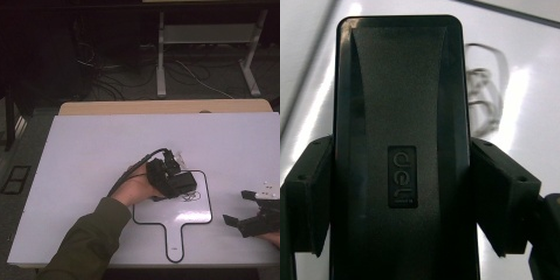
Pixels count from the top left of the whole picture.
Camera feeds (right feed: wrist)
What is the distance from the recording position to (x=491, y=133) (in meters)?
0.129

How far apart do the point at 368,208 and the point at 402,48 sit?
55 millimetres

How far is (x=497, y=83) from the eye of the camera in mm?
134

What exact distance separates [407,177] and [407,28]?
5.2cm

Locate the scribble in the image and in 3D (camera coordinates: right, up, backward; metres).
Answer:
(480,87), at (0.029, 0.026, -0.133)

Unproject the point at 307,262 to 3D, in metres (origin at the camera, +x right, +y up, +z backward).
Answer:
(-0.047, -0.052, -0.100)

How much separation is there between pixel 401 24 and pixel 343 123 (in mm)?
41

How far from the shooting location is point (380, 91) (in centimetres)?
8.5

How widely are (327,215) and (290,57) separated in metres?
0.097

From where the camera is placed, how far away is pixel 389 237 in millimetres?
75

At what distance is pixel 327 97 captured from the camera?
0.124 metres

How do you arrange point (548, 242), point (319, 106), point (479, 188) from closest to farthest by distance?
point (548, 242), point (479, 188), point (319, 106)

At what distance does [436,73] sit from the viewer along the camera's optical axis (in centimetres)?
8.8

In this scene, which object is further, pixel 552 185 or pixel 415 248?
pixel 552 185

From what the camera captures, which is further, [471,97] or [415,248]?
[471,97]

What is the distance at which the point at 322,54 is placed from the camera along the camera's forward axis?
0.417ft

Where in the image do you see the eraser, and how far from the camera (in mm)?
(401, 116), 84 mm

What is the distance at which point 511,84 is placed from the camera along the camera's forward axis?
13.5 centimetres

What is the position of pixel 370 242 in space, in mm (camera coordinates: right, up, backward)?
(-15, -31, -74)
